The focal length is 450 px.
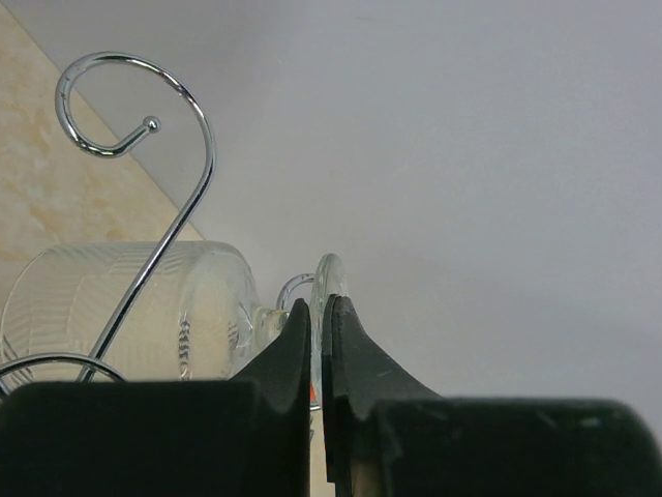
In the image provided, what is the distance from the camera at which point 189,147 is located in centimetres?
49.5

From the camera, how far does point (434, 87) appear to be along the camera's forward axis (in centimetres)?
37.1

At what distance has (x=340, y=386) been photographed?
77 millimetres

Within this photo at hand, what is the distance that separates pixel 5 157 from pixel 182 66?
18.9 centimetres

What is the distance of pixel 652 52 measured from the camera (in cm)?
30.8

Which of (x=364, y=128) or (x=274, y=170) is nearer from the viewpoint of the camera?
(x=364, y=128)

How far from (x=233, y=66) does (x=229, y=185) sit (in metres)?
0.139

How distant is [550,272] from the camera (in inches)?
17.53

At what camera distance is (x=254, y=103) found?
435 millimetres

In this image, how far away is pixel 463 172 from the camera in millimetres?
410

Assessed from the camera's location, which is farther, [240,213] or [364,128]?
[240,213]

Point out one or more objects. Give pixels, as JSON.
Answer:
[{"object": "wine glass", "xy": [119, 311]}]

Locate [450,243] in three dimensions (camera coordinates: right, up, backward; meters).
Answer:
(0.123, 0.005, -0.463)

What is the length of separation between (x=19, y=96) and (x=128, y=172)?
0.126m

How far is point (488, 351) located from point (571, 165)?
256 millimetres

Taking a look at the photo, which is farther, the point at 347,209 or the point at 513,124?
the point at 347,209

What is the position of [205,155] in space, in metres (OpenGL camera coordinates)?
(-0.140, 0.103, -0.496)

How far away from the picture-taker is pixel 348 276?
540mm
